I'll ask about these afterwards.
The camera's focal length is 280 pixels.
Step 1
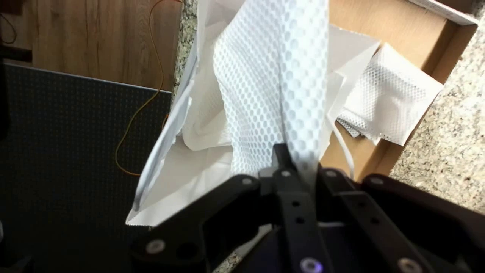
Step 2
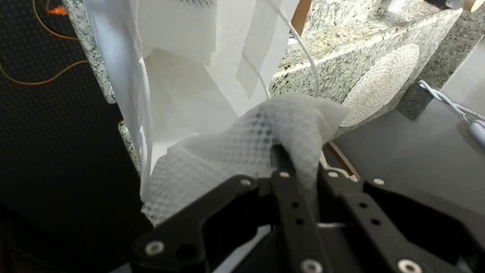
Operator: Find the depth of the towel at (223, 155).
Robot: About 17.7 cm
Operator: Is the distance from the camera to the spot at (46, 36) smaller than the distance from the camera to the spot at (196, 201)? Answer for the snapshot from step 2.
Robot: No
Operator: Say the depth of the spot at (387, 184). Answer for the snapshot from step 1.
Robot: About 11.7 cm
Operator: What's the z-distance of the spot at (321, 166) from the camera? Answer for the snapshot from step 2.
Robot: About 13.9 cm
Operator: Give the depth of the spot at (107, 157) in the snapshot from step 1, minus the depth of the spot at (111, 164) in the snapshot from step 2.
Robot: -22.9 cm
